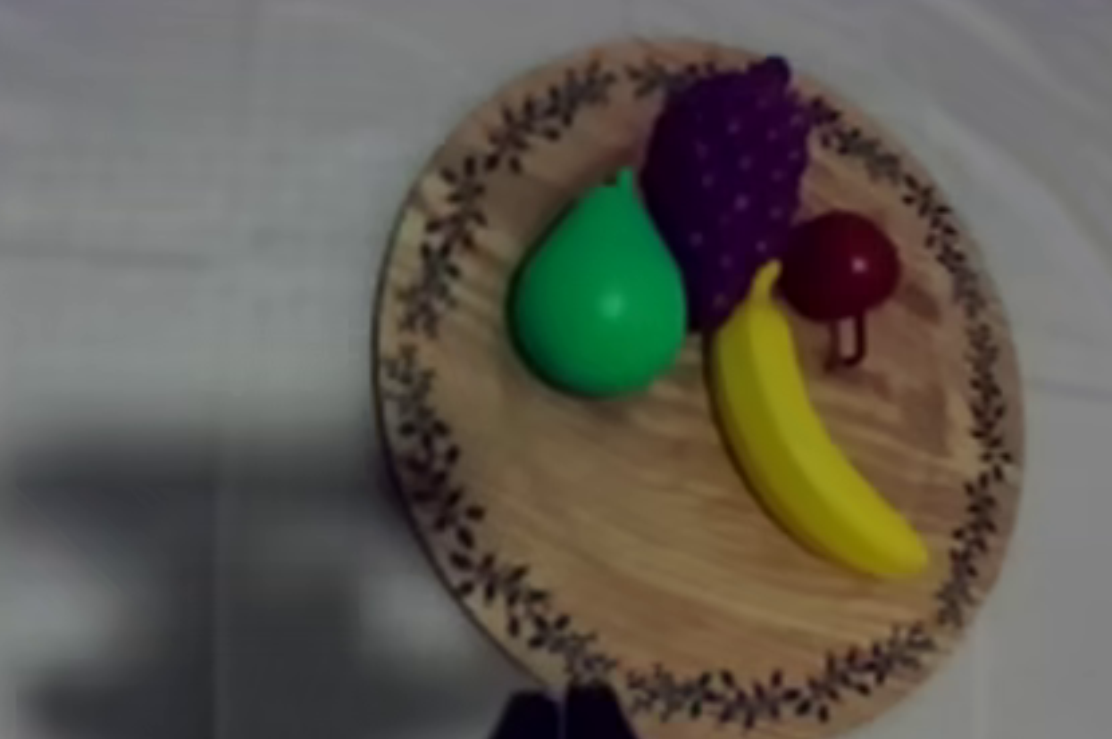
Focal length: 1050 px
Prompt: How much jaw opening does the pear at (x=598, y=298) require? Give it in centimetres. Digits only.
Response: 6.6

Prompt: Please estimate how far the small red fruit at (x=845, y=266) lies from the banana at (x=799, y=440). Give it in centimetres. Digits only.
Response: 8.0

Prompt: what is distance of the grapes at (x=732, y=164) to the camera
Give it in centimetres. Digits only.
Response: 39.2

